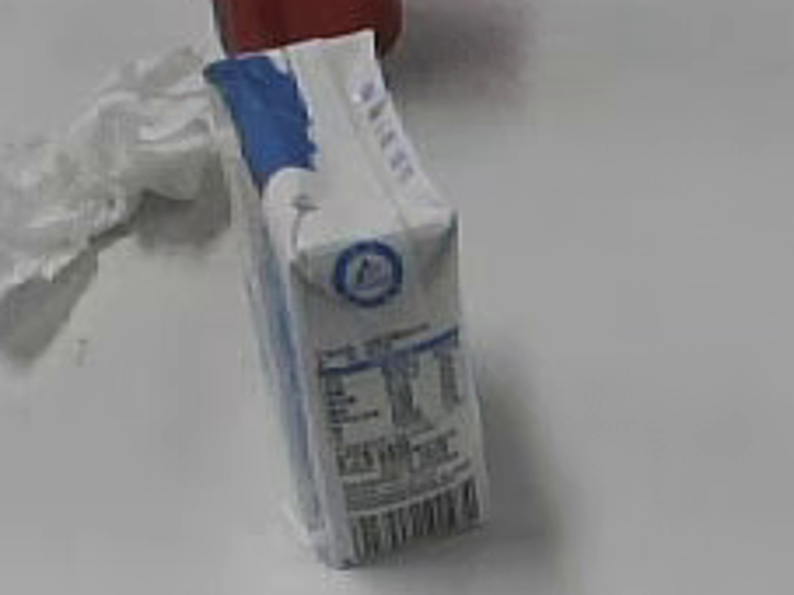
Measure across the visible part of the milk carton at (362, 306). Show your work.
Actual size ≈ 11.3 cm
Edge pixels: (311, 42), (408, 543)
Size in the image = √((408 − 311)² + (543 − 42)²) = 510 px
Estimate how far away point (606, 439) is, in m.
0.42
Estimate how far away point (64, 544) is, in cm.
40.3
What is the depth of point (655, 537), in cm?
40.3
